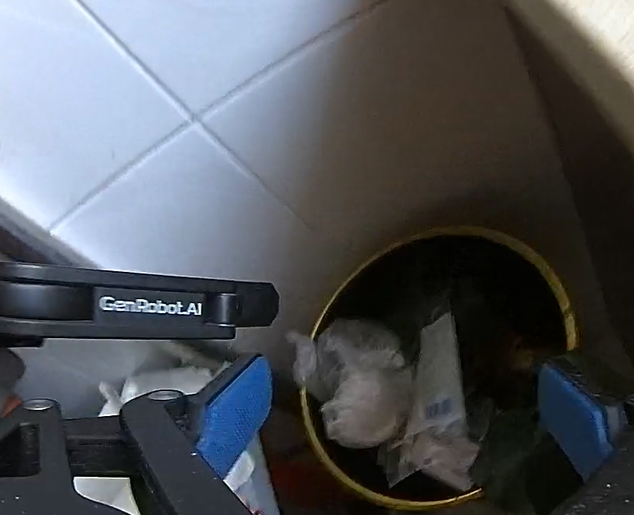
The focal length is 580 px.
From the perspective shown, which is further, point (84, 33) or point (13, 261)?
point (13, 261)

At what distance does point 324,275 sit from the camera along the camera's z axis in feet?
1.674

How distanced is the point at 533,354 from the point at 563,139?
170 mm

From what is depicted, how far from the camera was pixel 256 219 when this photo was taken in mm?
438

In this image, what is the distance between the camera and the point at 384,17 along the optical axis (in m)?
0.323

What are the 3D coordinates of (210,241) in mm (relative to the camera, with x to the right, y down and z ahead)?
(-83, -12, 445)

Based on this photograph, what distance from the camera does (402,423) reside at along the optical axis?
404mm

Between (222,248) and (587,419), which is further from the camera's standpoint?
(222,248)

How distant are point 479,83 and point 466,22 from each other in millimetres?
54

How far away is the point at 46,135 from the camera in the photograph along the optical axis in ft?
1.084

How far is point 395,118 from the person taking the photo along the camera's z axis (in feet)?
1.277

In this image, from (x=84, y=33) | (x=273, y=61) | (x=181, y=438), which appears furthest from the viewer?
(x=273, y=61)

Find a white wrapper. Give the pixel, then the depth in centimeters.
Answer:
(439, 393), 40.2 centimeters

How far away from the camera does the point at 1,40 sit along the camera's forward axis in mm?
273

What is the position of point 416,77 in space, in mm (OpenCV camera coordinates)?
(62, -117, 363)

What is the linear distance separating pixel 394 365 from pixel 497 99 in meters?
0.209

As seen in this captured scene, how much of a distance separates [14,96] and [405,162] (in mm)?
276

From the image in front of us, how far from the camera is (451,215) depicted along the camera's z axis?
0.485 metres
